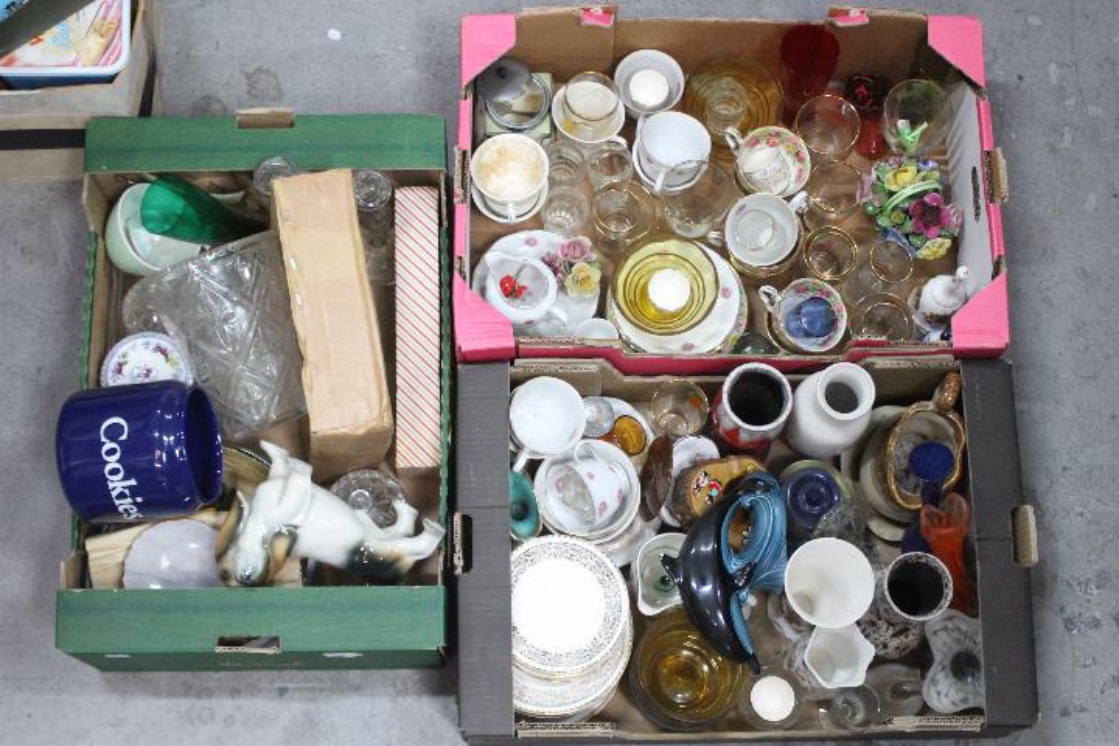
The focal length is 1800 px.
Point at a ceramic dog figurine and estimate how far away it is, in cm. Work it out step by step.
Position in the image: (314, 530)
Edges: (226, 521), (439, 543)
Size in the image = sqrt((439 - 226)**2 + (543 - 521)**2) = 214 px
True size ~ 21.9 cm
Distance from the camera = focal length * true size / size in the image = 1800 * 21.9 / 214 = 184.2 cm
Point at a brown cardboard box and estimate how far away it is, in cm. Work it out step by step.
Position in the image: (333, 324)
Edges: (311, 174), (358, 467)
Size in the image = sqrt((358 - 311)**2 + (467 - 174)**2) = 297 px
True size ~ 31.5 cm
Distance from the camera = focal length * true size / size in the image = 1800 * 31.5 / 297 = 190.9 cm
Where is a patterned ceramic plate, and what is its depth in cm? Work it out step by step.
Position in the image: (564, 606)
Edges: (564, 536), (566, 676)
Size in the image = sqrt((566 - 564)**2 + (676 - 536)**2) = 140 px
True size ~ 14.5 cm
Distance from the camera = focal length * true size / size in the image = 1800 * 14.5 / 140 = 186.4 cm
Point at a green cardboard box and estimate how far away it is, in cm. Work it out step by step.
Position in the image: (255, 610)
Edges: (246, 115), (255, 665)
Size in the image = sqrt((255 - 246)**2 + (665 - 115)**2) = 550 px
True size ~ 58.2 cm
Distance from the camera = focal length * true size / size in the image = 1800 * 58.2 / 550 = 190.5 cm
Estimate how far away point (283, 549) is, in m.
1.835
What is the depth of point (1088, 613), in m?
2.131
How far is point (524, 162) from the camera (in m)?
2.034
